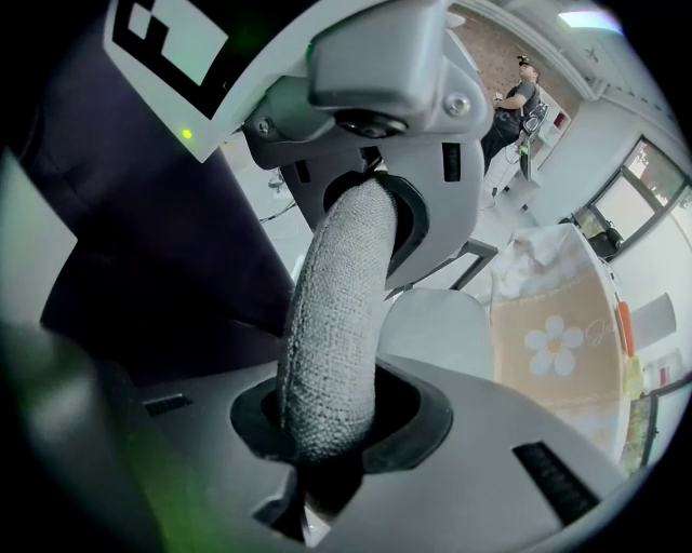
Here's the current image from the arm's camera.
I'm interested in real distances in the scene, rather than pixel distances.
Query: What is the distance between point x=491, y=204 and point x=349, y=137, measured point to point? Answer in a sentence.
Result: That's roughly 2.702 meters.
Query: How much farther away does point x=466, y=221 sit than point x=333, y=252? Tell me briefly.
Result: Estimated 0.022 meters.
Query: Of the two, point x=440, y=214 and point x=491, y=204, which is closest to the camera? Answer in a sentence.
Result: It's point x=440, y=214.
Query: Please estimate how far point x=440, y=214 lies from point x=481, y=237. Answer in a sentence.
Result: They're about 1.781 meters apart.
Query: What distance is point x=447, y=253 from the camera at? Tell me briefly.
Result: Close to 0.096 meters.
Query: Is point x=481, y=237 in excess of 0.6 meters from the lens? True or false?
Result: true
